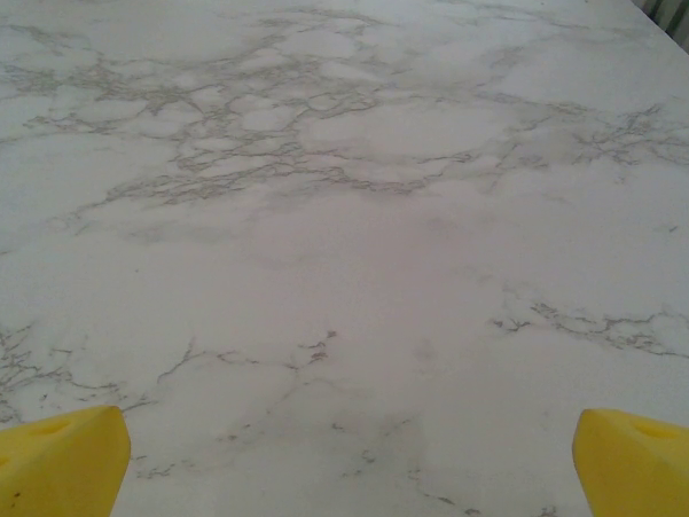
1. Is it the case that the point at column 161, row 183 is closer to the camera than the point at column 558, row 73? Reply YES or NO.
YES
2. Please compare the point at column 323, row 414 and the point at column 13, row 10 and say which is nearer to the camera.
That's the point at column 323, row 414.
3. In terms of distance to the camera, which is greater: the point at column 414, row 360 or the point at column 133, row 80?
The point at column 133, row 80, it's more distant.
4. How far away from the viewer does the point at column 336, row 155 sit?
The camera is 24.5 centimeters from the point at column 336, row 155.
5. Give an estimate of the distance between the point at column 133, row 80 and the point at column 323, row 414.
My estimate is 25.3 centimeters.
